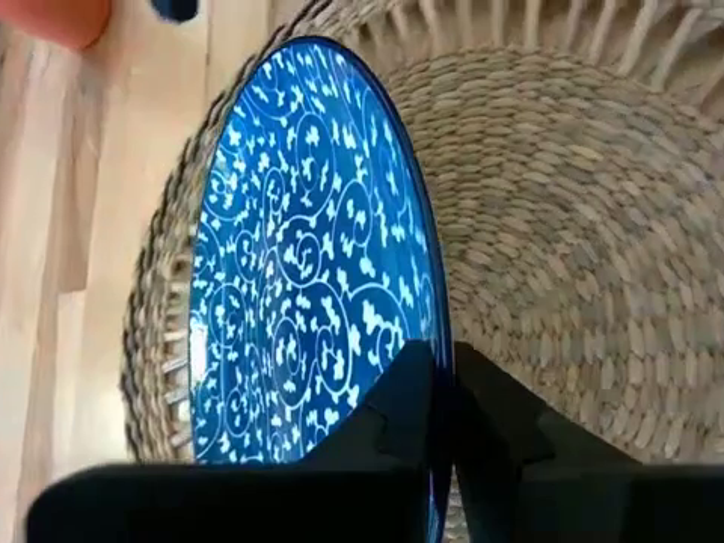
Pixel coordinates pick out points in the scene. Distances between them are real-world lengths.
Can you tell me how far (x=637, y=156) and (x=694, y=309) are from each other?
0.213 ft

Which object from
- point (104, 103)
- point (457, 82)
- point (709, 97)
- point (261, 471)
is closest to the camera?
point (261, 471)

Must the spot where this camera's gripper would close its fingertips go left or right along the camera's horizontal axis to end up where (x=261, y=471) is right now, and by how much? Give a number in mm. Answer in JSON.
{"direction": "left", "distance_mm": 24}

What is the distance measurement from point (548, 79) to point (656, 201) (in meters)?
0.073

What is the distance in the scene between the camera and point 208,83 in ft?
1.015

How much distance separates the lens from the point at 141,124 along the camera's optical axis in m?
0.333

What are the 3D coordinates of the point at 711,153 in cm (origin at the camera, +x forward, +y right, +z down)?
(18.0, 13.6, -4.6)

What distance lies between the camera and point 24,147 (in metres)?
0.391

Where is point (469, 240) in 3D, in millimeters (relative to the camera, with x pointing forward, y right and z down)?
(217, 49, -14)

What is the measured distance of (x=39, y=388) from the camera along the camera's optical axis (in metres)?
0.326

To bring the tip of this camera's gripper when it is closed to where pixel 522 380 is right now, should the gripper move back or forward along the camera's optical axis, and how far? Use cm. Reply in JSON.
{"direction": "forward", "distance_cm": 8.7}

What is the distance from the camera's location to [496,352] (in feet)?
0.664

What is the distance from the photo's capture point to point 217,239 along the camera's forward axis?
0.199m

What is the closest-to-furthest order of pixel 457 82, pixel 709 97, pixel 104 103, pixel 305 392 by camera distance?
1. pixel 305 392
2. pixel 709 97
3. pixel 457 82
4. pixel 104 103

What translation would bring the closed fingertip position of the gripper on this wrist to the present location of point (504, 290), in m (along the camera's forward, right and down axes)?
(0.097, 0.044, -0.012)

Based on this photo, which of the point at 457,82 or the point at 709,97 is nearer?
the point at 709,97

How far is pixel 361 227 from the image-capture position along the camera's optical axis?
130 mm

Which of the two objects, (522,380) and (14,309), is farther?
(14,309)

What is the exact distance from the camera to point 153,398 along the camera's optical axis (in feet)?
0.866

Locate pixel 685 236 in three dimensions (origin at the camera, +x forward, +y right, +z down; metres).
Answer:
(0.178, 0.124, -0.014)

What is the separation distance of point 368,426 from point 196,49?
0.322 metres

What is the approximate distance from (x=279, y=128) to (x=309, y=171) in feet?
0.070

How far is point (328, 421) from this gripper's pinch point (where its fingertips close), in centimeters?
4.5

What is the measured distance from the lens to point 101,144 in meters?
0.346

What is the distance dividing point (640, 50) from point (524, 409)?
7.69 inches

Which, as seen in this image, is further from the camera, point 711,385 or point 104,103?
point 104,103

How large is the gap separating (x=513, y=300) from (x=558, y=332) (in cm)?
2.2
